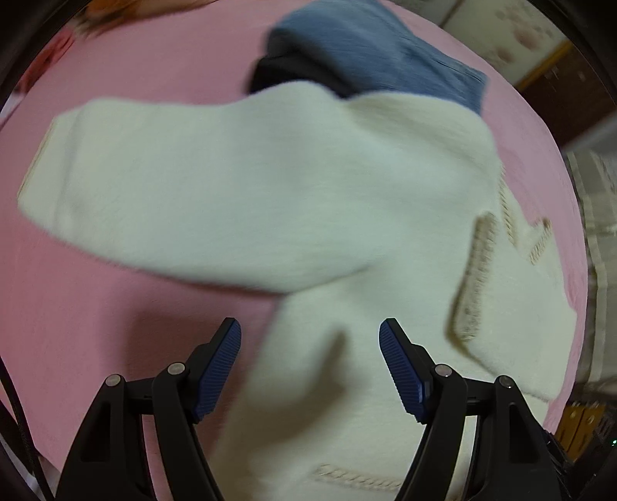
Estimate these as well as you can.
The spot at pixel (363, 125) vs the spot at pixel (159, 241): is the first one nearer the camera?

no

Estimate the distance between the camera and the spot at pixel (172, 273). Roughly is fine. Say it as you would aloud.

thirteen centimetres

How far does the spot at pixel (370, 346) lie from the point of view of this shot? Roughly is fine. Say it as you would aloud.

fourteen centimetres

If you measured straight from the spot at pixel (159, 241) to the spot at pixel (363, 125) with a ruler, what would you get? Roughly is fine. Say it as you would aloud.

seventeen centimetres

